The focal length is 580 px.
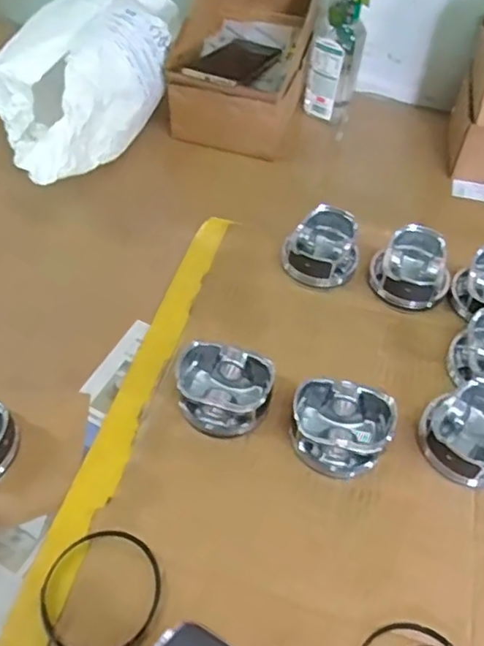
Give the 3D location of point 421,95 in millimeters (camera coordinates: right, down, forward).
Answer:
(263, -334, 838)

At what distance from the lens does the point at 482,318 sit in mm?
563

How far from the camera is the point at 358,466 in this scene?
509 millimetres

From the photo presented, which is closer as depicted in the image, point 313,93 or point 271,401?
point 271,401

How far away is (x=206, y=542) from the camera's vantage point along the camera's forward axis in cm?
48.2

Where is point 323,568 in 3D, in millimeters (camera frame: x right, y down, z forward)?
(64, 193, 468)

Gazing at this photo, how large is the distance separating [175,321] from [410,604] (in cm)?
33.2

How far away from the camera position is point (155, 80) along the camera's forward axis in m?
0.71

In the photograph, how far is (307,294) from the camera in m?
0.63

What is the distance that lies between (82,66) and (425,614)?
0.62 m

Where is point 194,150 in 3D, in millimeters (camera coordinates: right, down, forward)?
(-73, -265, 884)

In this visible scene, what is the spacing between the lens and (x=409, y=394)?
556mm

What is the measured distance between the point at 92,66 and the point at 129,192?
9.03 inches

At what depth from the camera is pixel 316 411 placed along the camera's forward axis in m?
0.54

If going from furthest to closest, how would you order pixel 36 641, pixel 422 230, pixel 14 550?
pixel 422 230
pixel 14 550
pixel 36 641

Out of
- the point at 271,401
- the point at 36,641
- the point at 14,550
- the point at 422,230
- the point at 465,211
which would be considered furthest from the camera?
the point at 465,211

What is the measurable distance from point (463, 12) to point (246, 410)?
596 mm

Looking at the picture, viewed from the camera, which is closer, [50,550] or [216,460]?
[50,550]

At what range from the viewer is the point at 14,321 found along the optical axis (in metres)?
0.73

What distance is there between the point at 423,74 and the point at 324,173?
0.676 ft

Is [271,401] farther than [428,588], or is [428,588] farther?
[271,401]

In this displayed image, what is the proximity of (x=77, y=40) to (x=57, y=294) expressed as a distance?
311 millimetres

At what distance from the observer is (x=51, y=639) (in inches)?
16.98
